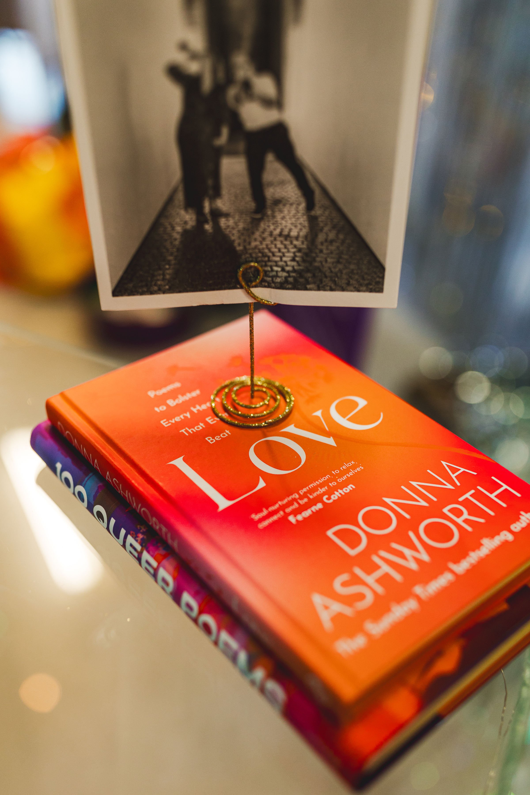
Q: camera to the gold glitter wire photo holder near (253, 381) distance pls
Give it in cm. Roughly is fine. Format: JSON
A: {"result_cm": 30}
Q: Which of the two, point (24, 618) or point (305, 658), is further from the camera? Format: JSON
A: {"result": "point (24, 618)"}
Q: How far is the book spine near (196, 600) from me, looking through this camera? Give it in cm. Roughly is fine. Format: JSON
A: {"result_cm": 25}
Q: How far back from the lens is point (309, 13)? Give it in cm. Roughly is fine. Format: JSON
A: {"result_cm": 23}
